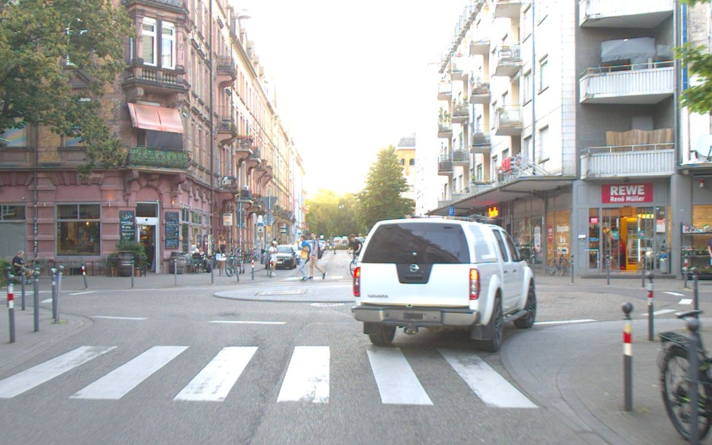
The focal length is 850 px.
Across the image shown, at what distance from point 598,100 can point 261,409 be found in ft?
87.6

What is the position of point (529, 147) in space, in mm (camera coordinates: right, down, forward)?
(7892, -3233, 38607)

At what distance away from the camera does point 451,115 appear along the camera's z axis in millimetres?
65364

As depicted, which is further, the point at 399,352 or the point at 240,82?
the point at 240,82

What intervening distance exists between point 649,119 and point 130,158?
2164 centimetres

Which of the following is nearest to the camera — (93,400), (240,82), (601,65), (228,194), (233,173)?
(93,400)

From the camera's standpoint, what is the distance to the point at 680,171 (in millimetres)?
29613

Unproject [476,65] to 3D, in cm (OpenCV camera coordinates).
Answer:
(669, -831, 4734)

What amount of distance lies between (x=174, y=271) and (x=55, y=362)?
28015 mm

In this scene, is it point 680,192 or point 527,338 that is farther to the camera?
point 680,192

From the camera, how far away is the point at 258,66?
262 feet

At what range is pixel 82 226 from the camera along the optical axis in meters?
41.9

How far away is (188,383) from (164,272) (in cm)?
3029

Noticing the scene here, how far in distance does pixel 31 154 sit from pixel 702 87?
107 feet

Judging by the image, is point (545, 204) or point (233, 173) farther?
point (233, 173)

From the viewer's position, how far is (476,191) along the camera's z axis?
47241 mm

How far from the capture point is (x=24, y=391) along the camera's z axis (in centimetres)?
831

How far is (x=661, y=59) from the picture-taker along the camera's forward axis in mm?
31539

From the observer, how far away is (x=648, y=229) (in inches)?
1223

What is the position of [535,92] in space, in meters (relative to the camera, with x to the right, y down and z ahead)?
(7.68, -5.28, 36.40)

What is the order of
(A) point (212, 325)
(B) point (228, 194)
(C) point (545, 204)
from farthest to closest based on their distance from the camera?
(B) point (228, 194)
(C) point (545, 204)
(A) point (212, 325)

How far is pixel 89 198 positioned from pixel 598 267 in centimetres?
2152

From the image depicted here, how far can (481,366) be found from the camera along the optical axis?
10.3m
